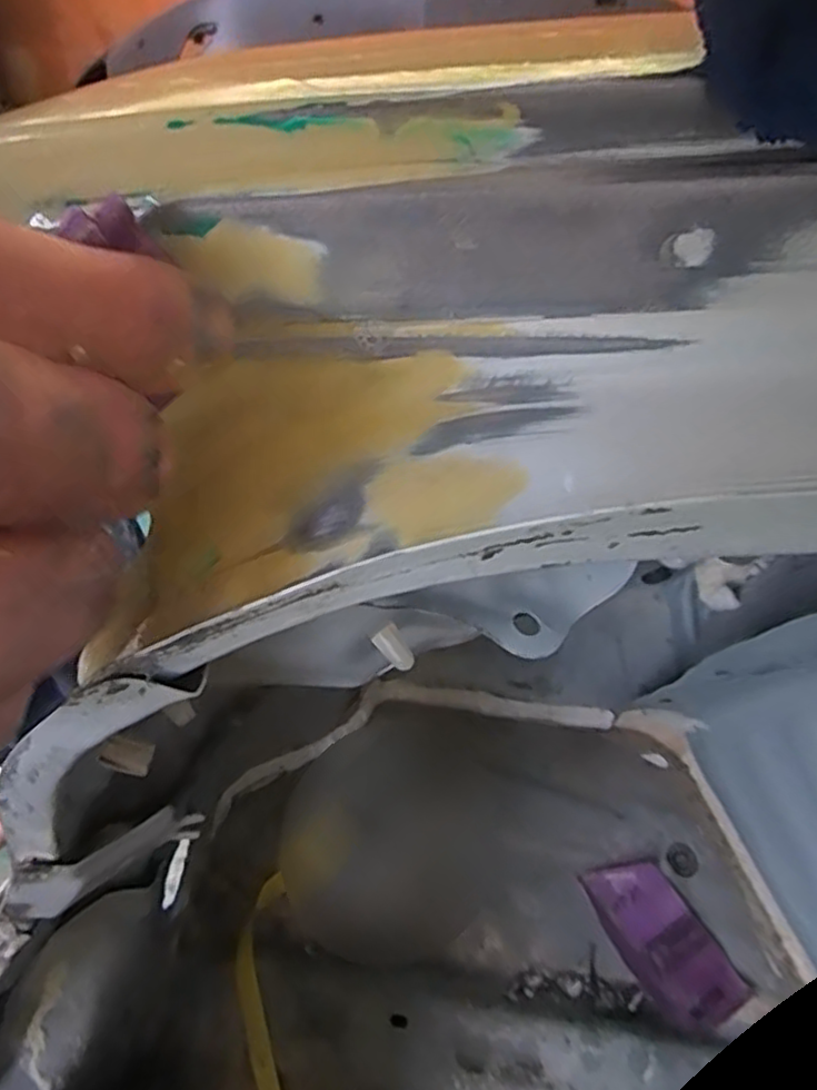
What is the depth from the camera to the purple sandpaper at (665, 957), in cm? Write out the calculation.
Edges: (605, 867), (722, 1024)
True span parallel to the image plane ~ 14.2 cm
Span in pixels = sqrt((722 - 605)**2 + (1024 - 867)**2) = 196 px
Focal length ~ 720 px
Depth = focal length * true span / span in pixels = 720 * 14.2 / 196 = 52.2 cm
